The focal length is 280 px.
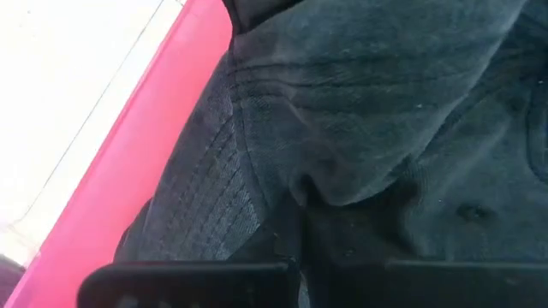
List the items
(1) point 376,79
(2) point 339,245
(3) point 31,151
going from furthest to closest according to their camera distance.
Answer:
(3) point 31,151, (1) point 376,79, (2) point 339,245

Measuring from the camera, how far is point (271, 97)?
98 mm

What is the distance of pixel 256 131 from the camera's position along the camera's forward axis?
0.333ft

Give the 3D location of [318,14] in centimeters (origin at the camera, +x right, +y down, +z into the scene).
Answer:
(1.4, -4.5, 8.8)

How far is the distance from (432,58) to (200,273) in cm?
10.0

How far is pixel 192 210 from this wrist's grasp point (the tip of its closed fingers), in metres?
0.042

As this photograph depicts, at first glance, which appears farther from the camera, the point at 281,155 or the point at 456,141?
the point at 456,141

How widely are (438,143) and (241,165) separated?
93 millimetres

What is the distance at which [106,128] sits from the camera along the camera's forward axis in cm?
14.5

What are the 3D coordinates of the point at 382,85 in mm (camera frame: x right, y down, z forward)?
(37, -23, 93)

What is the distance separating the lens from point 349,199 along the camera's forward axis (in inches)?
3.96

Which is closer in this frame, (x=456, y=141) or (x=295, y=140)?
(x=295, y=140)

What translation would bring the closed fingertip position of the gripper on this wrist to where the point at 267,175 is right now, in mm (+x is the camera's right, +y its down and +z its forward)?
(-12, -11, -6)

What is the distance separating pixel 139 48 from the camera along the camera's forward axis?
13.9cm

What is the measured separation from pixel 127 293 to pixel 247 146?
7.2 centimetres

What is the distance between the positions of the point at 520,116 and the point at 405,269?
0.146 meters

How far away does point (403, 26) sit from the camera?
8.9 cm

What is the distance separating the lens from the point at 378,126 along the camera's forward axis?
3.80 inches

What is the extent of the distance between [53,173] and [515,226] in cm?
25.0

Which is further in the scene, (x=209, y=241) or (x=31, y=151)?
(x=31, y=151)

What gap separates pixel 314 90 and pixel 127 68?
0.338 feet

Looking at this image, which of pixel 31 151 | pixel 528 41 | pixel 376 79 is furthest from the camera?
pixel 31 151

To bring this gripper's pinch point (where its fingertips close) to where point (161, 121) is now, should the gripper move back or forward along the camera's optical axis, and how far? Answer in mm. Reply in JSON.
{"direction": "forward", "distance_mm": 34}

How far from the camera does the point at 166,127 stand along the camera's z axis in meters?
0.144

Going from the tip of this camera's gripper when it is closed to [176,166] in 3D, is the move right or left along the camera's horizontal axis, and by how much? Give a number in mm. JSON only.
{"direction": "left", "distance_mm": 48}

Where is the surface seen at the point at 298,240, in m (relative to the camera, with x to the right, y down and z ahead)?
(0.006, 0.021, 0.068)

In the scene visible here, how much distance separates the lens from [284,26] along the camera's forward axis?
0.091 metres
